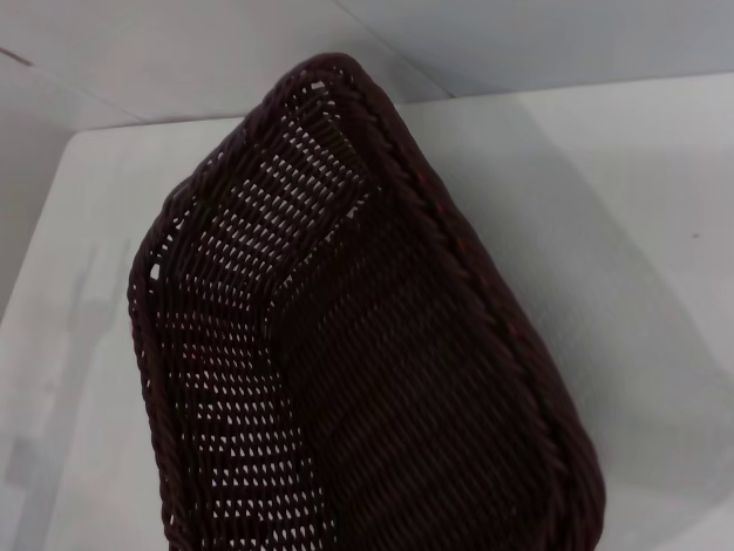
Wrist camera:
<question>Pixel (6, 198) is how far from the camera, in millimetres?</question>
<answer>Around 874 mm.</answer>
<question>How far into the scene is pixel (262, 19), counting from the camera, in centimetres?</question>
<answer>I'd estimate 40.9 cm.</answer>
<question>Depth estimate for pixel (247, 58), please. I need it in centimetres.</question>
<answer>Approximately 47.1 cm.</answer>
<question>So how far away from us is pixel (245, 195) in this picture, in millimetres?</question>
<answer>Somewhere near 445 mm.</answer>
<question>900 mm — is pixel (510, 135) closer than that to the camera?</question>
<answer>yes</answer>
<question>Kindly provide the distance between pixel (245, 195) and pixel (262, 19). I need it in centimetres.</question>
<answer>Looks like 10.4 cm.</answer>
